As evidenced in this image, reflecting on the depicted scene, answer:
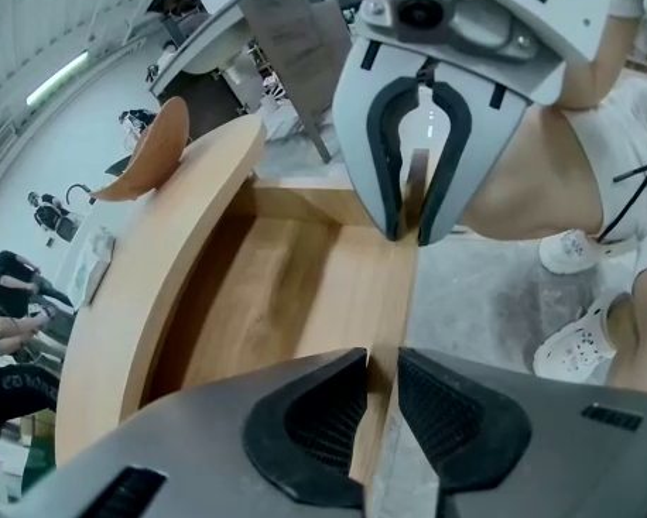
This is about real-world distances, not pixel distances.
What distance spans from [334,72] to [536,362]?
1.371 metres

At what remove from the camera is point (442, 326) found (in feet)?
1.434

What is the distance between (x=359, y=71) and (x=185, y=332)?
31.2 cm

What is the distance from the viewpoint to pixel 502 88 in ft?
0.197

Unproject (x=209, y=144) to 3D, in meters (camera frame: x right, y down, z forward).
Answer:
(-0.199, -0.186, 0.328)

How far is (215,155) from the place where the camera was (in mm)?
265

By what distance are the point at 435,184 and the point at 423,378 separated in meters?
0.100

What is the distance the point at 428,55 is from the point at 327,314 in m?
0.198

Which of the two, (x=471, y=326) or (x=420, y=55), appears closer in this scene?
(x=420, y=55)

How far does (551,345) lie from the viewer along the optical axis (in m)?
0.270

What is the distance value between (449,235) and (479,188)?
20.37 inches

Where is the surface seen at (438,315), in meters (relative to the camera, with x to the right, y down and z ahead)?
(0.269, 0.141, 0.453)

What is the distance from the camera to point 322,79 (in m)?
0.811

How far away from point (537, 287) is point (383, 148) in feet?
1.816

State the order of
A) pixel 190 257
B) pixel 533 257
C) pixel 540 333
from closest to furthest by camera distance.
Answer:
pixel 190 257
pixel 540 333
pixel 533 257

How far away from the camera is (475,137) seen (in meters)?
0.077

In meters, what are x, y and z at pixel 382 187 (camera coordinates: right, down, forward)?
(0.032, -0.040, 0.111)

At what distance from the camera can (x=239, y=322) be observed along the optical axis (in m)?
0.226

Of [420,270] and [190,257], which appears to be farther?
[420,270]

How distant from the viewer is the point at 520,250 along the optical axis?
15.98 inches

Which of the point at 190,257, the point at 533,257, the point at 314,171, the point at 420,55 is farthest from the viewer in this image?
the point at 314,171

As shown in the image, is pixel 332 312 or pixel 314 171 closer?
pixel 332 312

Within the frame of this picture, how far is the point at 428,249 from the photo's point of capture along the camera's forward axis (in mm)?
543
